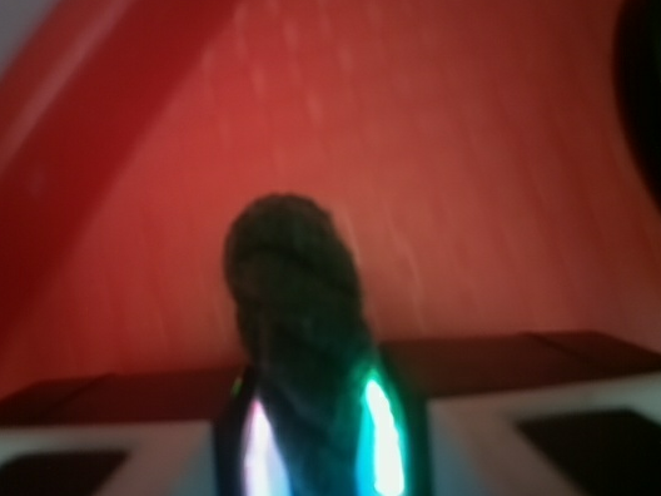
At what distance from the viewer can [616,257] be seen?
0.071 m

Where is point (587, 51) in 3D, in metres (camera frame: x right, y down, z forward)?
(0.048, -0.037, 0.075)

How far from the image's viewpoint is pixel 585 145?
0.239 feet

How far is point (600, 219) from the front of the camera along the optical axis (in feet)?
0.235

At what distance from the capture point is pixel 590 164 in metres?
0.073

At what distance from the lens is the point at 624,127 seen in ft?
0.242

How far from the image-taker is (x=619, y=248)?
0.071m

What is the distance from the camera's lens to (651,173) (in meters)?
0.073

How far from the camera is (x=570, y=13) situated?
7.6cm

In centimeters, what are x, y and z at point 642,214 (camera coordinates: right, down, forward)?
(5.6, -0.6, 7.2)

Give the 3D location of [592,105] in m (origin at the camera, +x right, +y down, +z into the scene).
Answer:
(0.048, -0.026, 0.074)

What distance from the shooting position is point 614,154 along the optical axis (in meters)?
0.073
